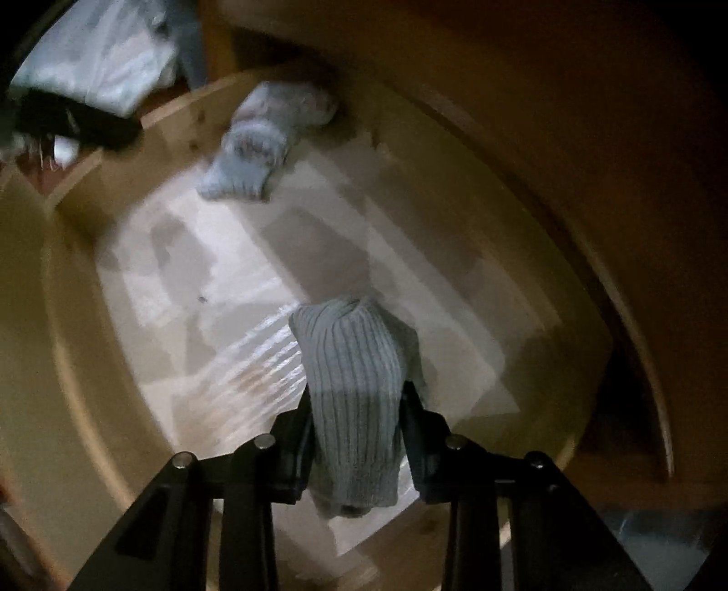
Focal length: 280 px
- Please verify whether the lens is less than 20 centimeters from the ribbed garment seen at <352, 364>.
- yes
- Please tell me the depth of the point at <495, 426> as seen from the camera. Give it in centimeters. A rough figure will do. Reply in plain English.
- The point at <495, 426> lies at roughly 18 centimeters from the camera.
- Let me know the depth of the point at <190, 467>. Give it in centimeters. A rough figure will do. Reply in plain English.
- Seen from the camera, the point at <190, 467> lies at a depth of 6 centimeters.
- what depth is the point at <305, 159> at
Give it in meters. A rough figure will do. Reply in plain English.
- Seen from the camera, the point at <305, 159> lies at a depth of 0.22 meters.
